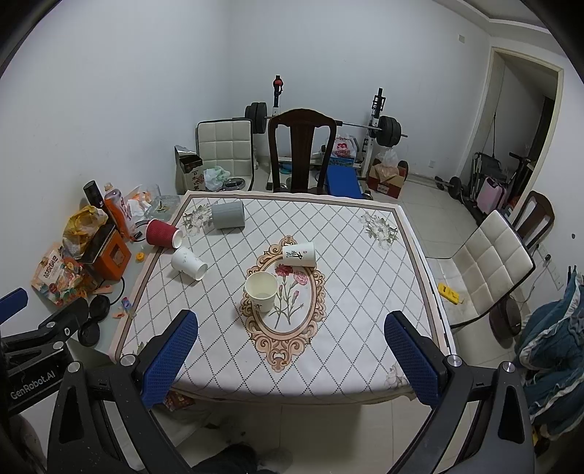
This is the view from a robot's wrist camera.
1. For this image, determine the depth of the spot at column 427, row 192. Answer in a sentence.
The estimated depth of the spot at column 427, row 192 from the camera is 95.7 in.
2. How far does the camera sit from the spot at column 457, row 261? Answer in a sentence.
The spot at column 457, row 261 lies at roughly 40.3 in from the camera.
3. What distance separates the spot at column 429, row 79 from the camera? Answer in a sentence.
From the viewpoint of this photo, the spot at column 429, row 79 is 62.5 in away.
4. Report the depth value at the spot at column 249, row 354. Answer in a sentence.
The depth of the spot at column 249, row 354 is 18.2 in.
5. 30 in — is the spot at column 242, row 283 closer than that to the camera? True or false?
true
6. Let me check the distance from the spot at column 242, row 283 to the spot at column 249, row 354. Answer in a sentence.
Measured in 3D, the distance from the spot at column 242, row 283 to the spot at column 249, row 354 is 7.9 in.
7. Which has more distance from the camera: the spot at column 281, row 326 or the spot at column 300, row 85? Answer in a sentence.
Given the spot at column 300, row 85 and the spot at column 281, row 326, the farther one from the lens is the spot at column 300, row 85.
